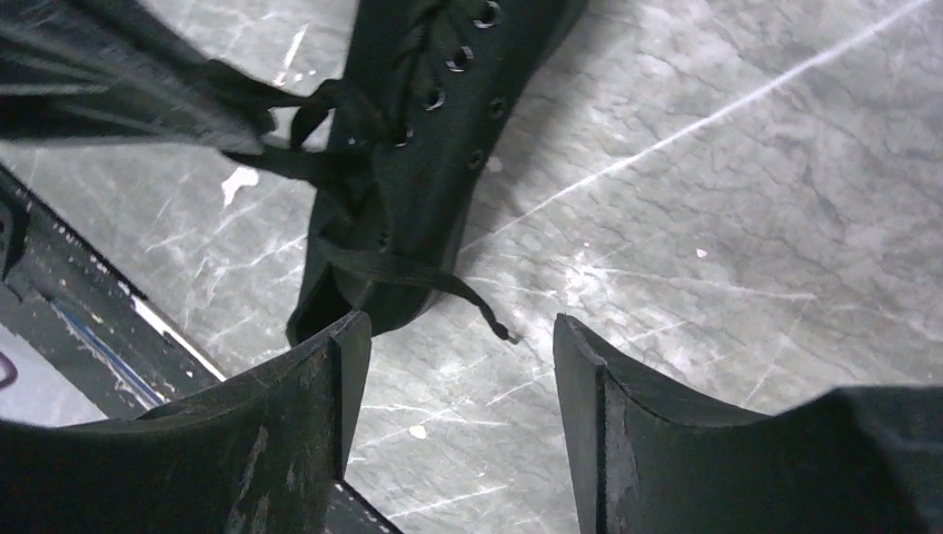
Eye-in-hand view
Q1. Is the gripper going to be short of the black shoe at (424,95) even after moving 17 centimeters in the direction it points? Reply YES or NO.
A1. NO

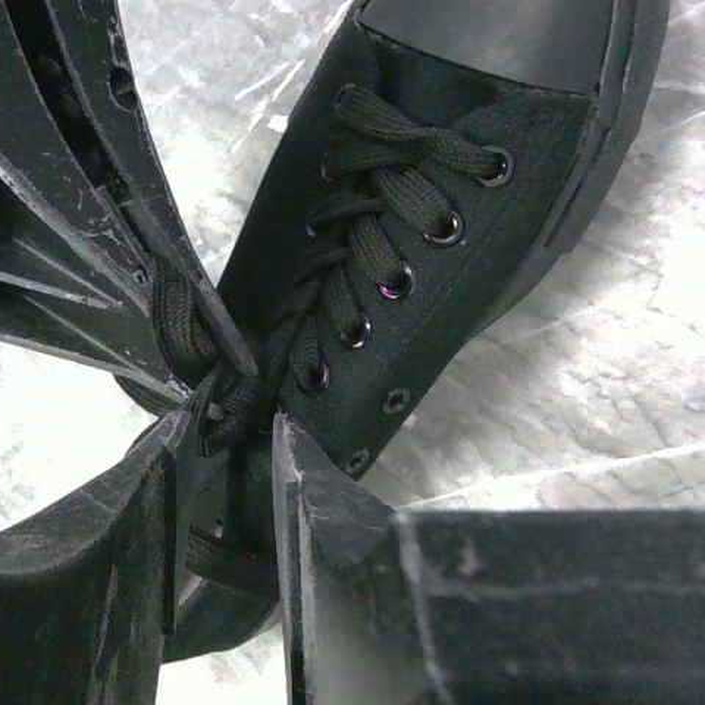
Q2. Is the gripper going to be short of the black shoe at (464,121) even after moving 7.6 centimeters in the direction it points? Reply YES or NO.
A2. NO

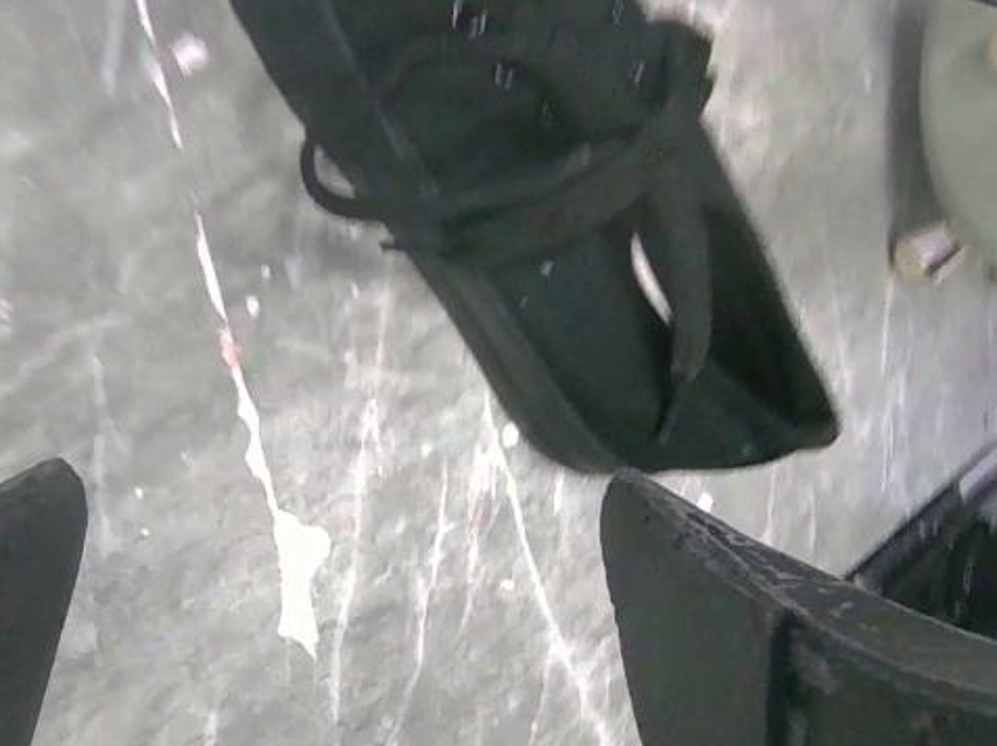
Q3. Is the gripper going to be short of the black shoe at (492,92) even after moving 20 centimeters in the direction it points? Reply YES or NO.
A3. NO

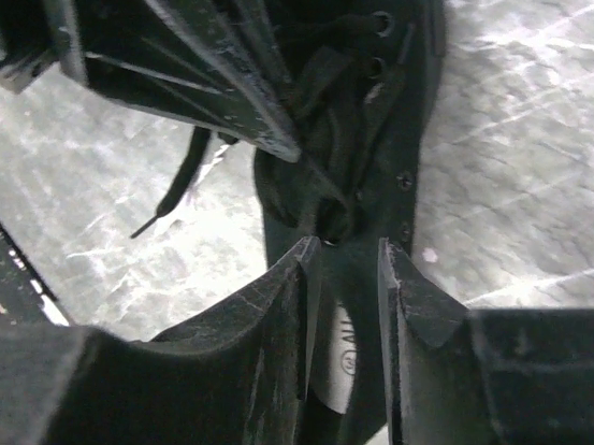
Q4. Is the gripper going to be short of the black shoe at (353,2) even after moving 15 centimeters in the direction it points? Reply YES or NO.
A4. NO

